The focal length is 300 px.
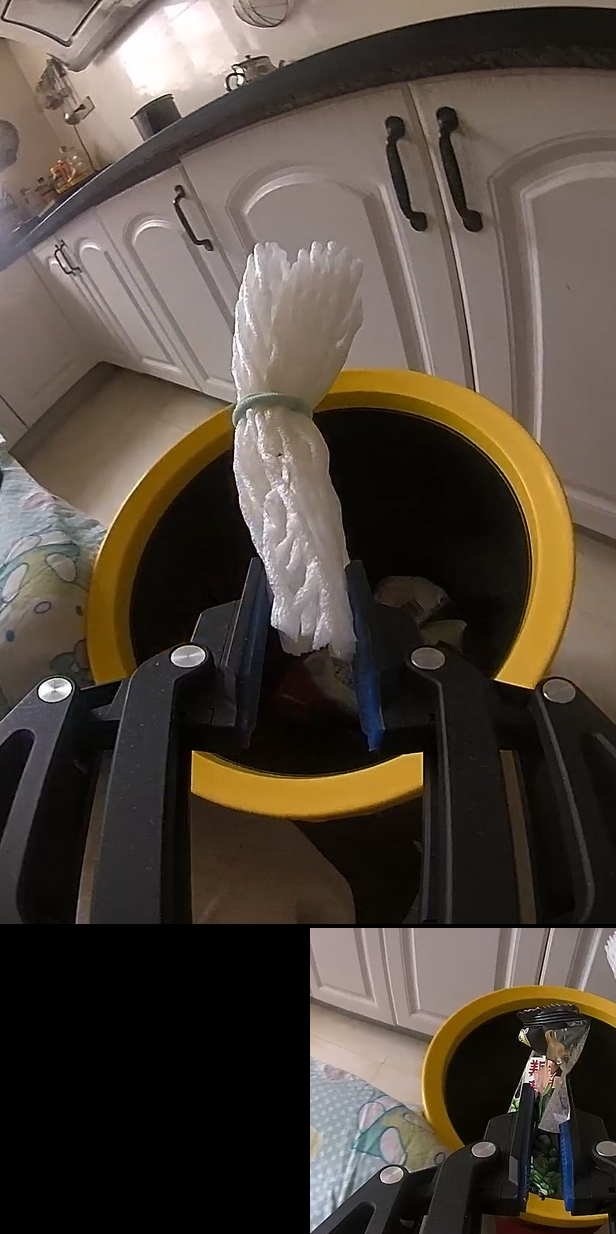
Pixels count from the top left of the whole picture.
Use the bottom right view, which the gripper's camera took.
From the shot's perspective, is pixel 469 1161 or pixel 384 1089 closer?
pixel 469 1161

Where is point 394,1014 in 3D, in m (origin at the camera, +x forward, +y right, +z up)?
(0.850, -0.208, 0.188)

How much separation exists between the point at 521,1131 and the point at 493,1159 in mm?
15

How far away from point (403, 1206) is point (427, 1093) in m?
0.180

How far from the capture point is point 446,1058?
0.923 feet

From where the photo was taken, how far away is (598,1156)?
0.247ft

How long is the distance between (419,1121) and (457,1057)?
4.47 inches

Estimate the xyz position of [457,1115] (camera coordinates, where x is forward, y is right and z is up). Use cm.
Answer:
(27.4, -0.6, -3.1)

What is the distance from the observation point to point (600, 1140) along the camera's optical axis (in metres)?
0.085

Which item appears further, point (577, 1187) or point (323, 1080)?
point (323, 1080)

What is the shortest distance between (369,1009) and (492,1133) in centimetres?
87.8

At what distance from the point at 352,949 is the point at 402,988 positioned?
0.186m

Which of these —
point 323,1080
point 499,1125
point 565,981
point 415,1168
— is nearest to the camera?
point 499,1125

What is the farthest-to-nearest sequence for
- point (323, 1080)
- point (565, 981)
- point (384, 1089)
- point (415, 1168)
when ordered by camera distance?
point (384, 1089) > point (565, 981) > point (323, 1080) > point (415, 1168)

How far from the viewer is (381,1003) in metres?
0.836

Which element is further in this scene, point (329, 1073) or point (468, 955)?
point (468, 955)

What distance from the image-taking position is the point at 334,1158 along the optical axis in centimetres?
17.0

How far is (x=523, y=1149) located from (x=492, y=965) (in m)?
0.573

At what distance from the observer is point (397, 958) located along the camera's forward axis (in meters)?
0.680

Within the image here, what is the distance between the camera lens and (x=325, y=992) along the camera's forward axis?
92.7 cm

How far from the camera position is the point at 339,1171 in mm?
164

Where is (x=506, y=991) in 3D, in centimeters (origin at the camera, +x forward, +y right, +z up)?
(33.2, 4.9, 10.4)

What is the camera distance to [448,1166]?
0.080 m
